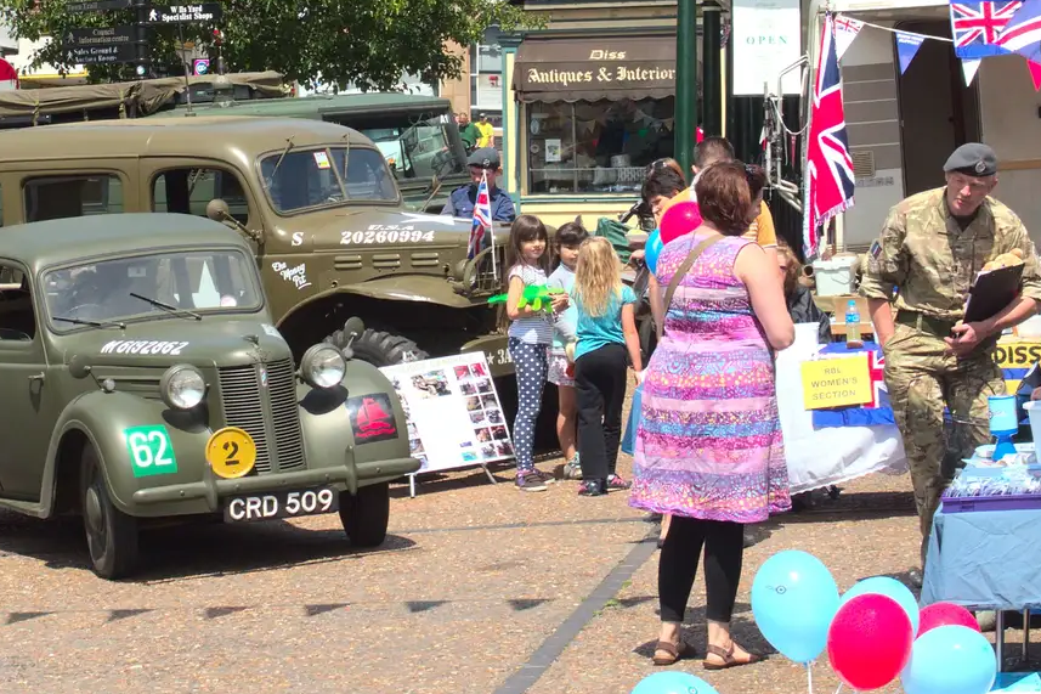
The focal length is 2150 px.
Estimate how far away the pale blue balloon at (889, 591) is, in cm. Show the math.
Endpoints: (842, 595), (919, 626)
Actual span ≈ 23.8 cm
Span in the image = √((919 - 842)² + (626 - 595)²) = 83 px
Distance from the camera = focal length · actual span / span in the image = 2150 · 23.8 / 83 = 616.5 cm
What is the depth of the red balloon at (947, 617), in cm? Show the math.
Endpoints: (916, 630), (979, 624)
Actual span ≈ 18.5 cm
Span in the image = √((979 - 916)² + (630 - 624)²) = 63 px
Distance from the camera = focal length · actual span / span in the image = 2150 · 18.5 / 63 = 631.3 cm
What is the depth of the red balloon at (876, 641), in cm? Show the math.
Endpoints: (869, 591), (869, 690)
Actual span ≈ 28.4 cm
Span in the image = 690 - 591 = 99 px
Distance from the camera = focal length · actual span / span in the image = 2150 · 28.4 / 99 = 616.8 cm
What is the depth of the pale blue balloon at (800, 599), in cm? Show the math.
Endpoints: (796, 549), (796, 663)
Actual span ≈ 33.9 cm
Span in the image = 663 - 549 = 114 px
Distance from the camera = focal length · actual span / span in the image = 2150 · 33.9 / 114 = 639.3 cm
